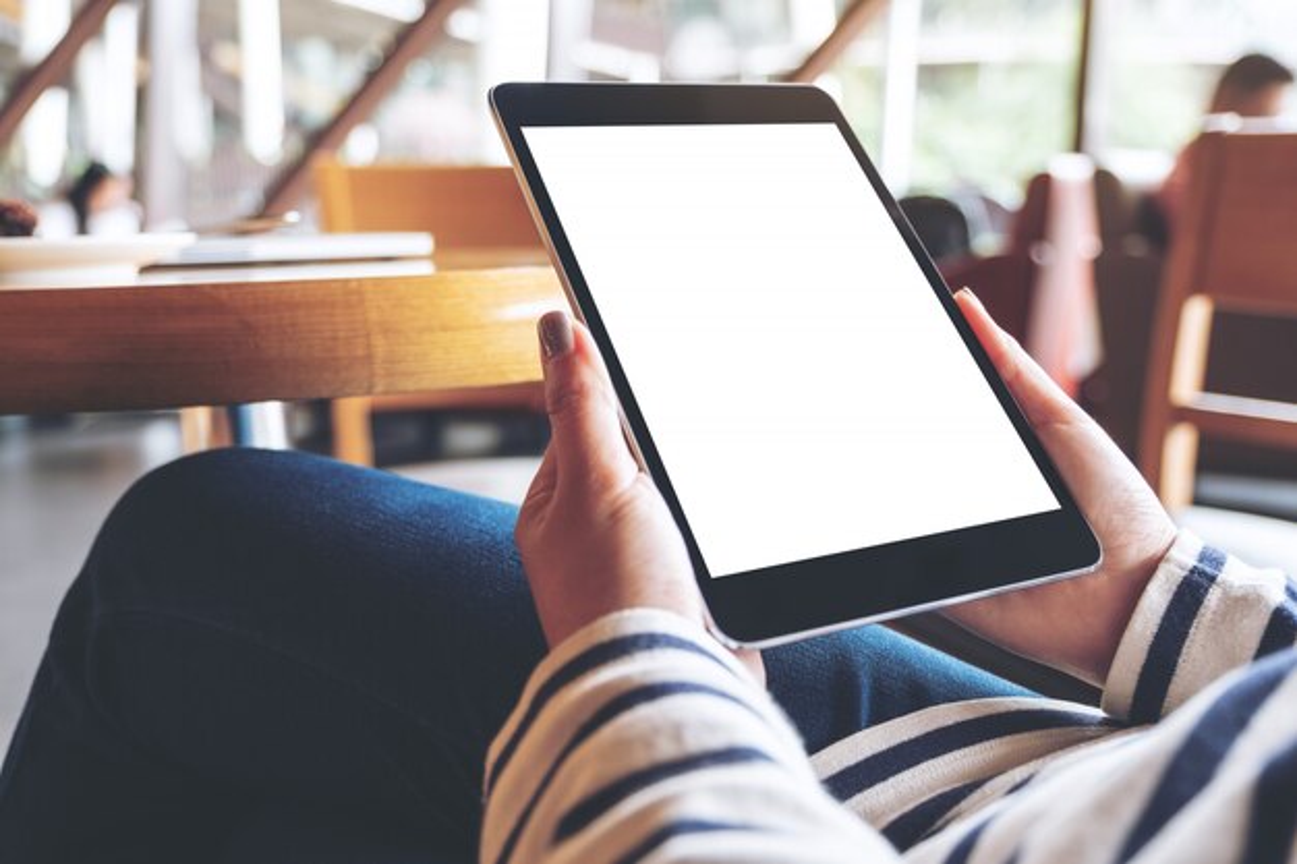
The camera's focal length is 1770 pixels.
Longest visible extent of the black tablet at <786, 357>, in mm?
around 185 mm

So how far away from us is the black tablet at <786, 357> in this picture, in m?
That's 0.512 m.

